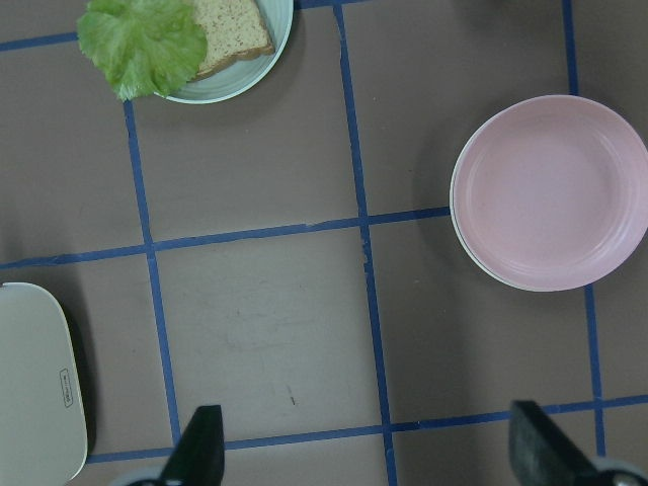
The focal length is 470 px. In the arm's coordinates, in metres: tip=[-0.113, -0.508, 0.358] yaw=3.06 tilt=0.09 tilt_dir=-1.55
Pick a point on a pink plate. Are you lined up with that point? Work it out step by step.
Pink plate: pixel (550, 184)
Where the gripper would land: (343, 286)
Error right in the picture ≈ 0.227 m
Error up in the picture ≈ 0.107 m
Picture right, in the arm's axes = (cos(yaw), sin(yaw)) = (cos(3.06), sin(3.06)) = (-0.997, 0.082)
Picture up, in the arm's axes = (-sin(yaw), cos(yaw)) = (-0.082, -0.997)
Move = error right × picture right + error up × picture up = 0.227 × (-0.997, 0.082) + 0.107 × (-0.082, -0.997) = (-0.235, -0.088) m
Target = tip + move = (-0.113, -0.508) + (-0.235, -0.088) = (-0.348, -0.596) m
Distance to move = √((-0.235)² + (-0.088)²) = 0.251 m
Lined up (within 0.02 m)? 0.251 ≥ 0.02, so no
